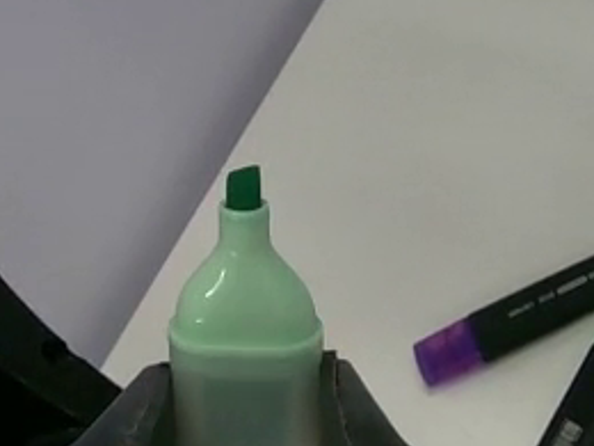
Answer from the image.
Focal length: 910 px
**How far into the scene is the point at (33, 220), counting from the camera?**
approx. 57.8 centimeters

**Check which of the point at (382, 14) and the point at (483, 385) is farther from the camera.**
the point at (382, 14)

**The point at (592, 5) — depth?**
approx. 48.9 centimeters

**Can you tell me whether the point at (268, 53) or the point at (583, 380) is closer to the camera?**
the point at (583, 380)

